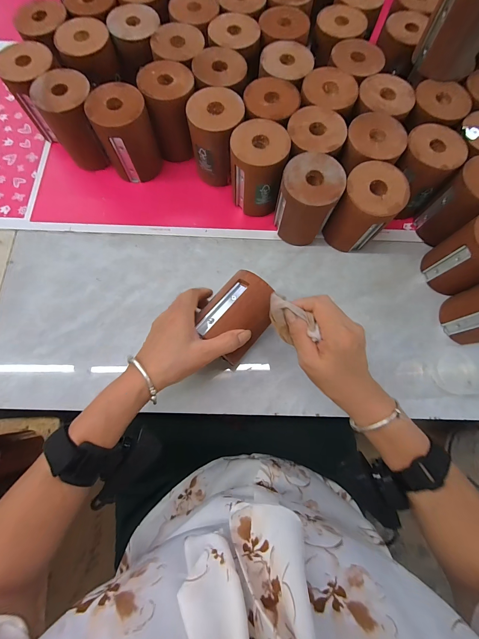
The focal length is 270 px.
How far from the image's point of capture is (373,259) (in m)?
0.432

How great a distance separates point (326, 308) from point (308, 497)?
238mm

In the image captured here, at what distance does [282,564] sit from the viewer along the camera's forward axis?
0.171 m

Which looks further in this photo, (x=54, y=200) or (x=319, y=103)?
(x=54, y=200)

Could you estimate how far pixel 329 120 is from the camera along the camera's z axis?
0.365 meters

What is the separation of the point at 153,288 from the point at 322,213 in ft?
0.846

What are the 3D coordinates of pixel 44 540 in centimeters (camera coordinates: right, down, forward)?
(-16.3, 18.5, 22.6)

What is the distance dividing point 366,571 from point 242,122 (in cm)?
48.2

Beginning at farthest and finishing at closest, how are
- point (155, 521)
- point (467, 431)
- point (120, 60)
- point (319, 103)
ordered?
1. point (467, 431)
2. point (120, 60)
3. point (319, 103)
4. point (155, 521)

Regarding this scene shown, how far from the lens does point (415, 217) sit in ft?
1.449

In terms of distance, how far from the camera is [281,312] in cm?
29.0

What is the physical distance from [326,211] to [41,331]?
16.60 inches

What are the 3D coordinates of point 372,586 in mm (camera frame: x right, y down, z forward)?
(88, 177, 179)

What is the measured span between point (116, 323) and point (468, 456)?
1.258 metres

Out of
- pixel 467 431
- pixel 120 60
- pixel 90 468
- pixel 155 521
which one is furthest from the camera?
pixel 467 431

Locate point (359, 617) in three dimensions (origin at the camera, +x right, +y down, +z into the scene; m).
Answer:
(0.073, 0.181, 0.164)

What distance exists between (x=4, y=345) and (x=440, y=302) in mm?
638

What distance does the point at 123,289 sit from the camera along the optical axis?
0.405 metres

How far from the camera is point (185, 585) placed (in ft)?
0.571

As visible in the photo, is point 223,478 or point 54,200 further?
point 54,200

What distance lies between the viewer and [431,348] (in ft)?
1.274

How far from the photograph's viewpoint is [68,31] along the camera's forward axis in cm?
40.3
